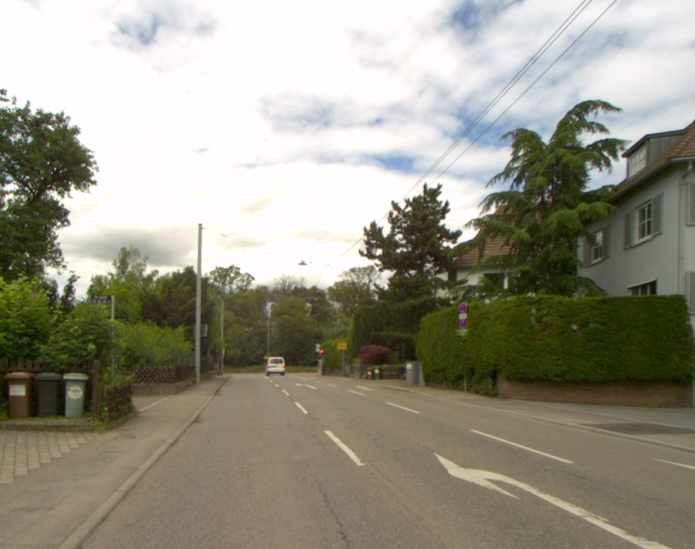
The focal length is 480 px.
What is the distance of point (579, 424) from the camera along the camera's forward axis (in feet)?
40.2

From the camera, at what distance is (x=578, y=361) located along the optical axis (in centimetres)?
1756

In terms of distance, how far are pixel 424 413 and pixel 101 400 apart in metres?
8.49

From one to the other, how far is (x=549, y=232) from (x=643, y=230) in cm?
312

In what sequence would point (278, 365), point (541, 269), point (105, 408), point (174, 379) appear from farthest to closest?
point (278, 365)
point (541, 269)
point (174, 379)
point (105, 408)

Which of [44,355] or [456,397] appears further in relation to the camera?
[456,397]

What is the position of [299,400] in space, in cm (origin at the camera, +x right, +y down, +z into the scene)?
(-174, 433, 1615)

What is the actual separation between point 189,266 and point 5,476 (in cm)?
2584

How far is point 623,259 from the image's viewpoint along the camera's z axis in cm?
2251

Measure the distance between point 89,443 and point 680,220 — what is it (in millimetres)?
19544

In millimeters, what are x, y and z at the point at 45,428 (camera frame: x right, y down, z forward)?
(-5650, 2812, 7762)

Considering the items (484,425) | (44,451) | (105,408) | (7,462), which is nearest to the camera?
(7,462)

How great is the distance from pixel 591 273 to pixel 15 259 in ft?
80.8

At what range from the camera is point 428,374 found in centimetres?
2514

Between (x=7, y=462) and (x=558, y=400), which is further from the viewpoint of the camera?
(x=558, y=400)

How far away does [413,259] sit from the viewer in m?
32.9

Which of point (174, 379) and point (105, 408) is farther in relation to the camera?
point (174, 379)

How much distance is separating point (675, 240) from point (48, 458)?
20173 millimetres

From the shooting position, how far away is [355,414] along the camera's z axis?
1247 centimetres

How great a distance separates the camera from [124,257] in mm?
61434

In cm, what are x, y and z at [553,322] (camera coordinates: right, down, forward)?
(665, 178, 1797)

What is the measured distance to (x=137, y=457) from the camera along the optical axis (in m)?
6.92

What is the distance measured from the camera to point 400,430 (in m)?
9.87
